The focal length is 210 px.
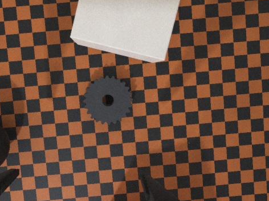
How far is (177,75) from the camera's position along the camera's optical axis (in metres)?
0.19

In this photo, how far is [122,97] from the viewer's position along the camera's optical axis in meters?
0.18

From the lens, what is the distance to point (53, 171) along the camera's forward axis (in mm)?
189

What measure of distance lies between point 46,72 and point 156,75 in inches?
3.85

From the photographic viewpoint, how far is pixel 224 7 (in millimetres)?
188

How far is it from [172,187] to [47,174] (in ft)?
0.38

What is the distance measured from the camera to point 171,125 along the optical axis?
0.646 feet

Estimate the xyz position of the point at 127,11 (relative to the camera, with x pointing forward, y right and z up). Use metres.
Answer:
(0.140, -0.005, 0.062)

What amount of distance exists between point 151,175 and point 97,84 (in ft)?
0.32

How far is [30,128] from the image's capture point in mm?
180

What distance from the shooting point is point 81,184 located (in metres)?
0.19

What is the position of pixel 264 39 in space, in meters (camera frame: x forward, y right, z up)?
(0.197, 0.115, 0.055)

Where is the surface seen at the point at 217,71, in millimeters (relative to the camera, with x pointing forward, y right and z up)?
(196, 74, 26)

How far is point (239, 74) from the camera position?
0.20 m

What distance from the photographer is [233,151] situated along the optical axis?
20.8 cm
